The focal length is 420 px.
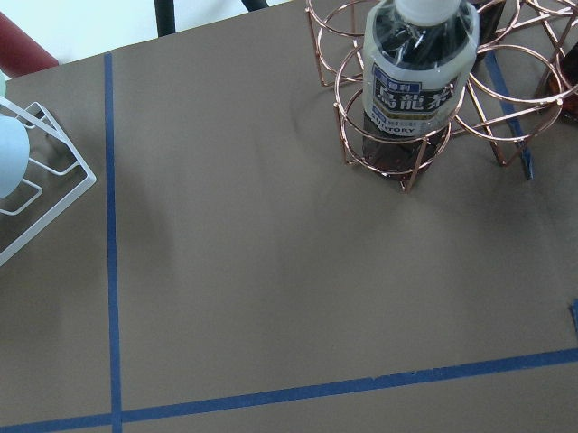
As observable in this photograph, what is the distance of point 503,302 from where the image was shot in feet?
1.134

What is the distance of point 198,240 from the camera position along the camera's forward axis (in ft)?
1.353

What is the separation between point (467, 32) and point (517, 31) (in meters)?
0.246

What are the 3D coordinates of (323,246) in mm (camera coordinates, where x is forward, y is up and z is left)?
(387, -26, -32)

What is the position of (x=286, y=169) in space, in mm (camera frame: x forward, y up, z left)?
(413, 49, 2)

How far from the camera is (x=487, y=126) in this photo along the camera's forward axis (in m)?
0.383

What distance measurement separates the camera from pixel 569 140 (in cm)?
36.7

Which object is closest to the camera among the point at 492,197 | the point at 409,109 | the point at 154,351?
the point at 409,109

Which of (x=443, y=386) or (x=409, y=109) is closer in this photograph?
(x=409, y=109)

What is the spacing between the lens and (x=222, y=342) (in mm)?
383

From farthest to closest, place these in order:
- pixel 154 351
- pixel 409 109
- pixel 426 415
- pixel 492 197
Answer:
pixel 154 351
pixel 492 197
pixel 426 415
pixel 409 109

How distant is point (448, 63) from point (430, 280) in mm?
201

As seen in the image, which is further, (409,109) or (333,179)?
(333,179)

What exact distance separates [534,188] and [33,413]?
0.507 meters

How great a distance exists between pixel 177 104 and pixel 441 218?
0.978 ft

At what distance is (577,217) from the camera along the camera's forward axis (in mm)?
350

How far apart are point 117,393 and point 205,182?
0.711ft

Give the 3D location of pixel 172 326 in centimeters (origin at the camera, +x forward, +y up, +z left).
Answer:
(39.6, -10.2, 11.0)

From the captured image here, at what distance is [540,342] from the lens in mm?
333

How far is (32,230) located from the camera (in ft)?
1.453

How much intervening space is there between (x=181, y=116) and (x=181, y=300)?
196mm

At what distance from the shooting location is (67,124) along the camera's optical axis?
48.0 centimetres

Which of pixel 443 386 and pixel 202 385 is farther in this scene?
pixel 202 385
